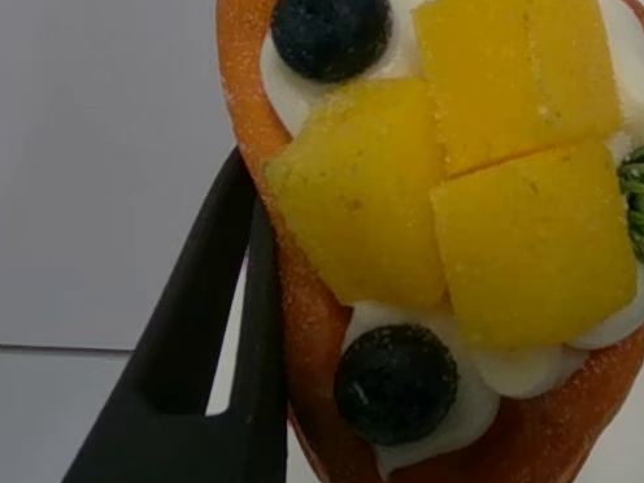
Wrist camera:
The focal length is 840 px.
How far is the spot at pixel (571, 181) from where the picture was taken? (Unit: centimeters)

Close to 8.6 cm.

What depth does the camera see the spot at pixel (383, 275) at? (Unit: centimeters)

9.6 cm from the camera.

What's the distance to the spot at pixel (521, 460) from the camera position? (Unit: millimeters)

Approximately 106 mm.

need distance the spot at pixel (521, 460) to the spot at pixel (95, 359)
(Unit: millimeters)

About 206 mm apart.

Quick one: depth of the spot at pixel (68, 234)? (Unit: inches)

The spot at pixel (68, 234) sits about 10.2 in away.

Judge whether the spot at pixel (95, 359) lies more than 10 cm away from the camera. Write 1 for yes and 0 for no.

1

